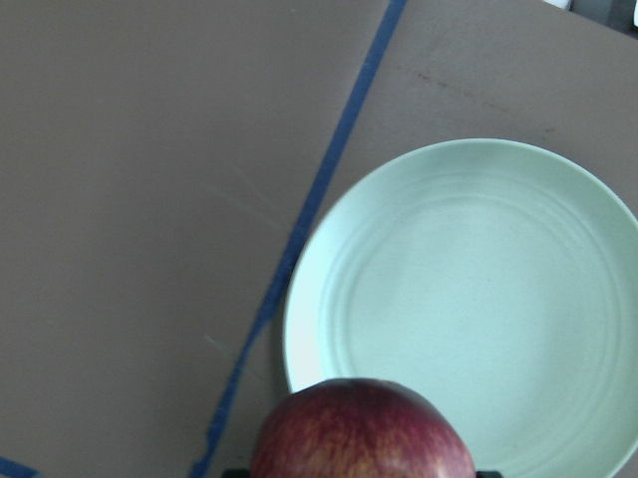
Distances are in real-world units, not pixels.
Q1. Measure how far point x=118, y=183 and point x=468, y=328 are from each other.
A1. About 0.24m apart.

Q2. Is point x=301, y=278 more than 0.5m from where the picture was taken?
A2. no

Q3. Taking 0.1m as the threshold, is point x=487, y=233 beyond it from the camera?
A3. yes

Q4. From this vantage point, how far off is point x=36, y=107?
A4. Looks like 0.29m.

Q5. In this picture, how far from the camera is point x=468, y=328?
A5. 0.29m, roughly.

Q6. In three-dimensional space, how far apart are point x=561, y=100 and point x=487, y=233?
A6. approx 0.10m

Q7. I'd like to know the distance between point x=134, y=332 and point x=301, y=278.
A7. Close to 0.12m.

